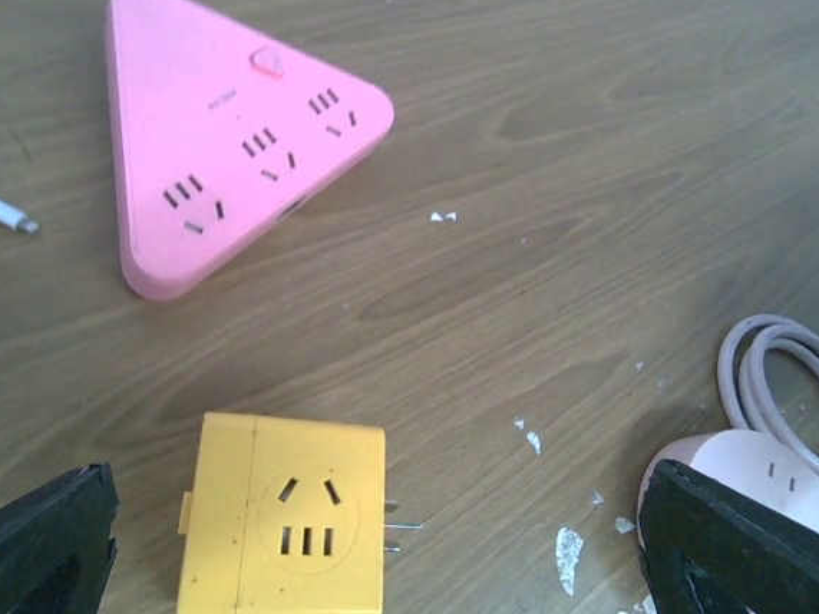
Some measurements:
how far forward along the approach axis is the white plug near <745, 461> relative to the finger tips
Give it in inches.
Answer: 5.3 in.
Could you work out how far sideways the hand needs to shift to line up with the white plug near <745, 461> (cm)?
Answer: Right by 17.7 cm.
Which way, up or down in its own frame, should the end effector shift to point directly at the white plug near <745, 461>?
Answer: Down.
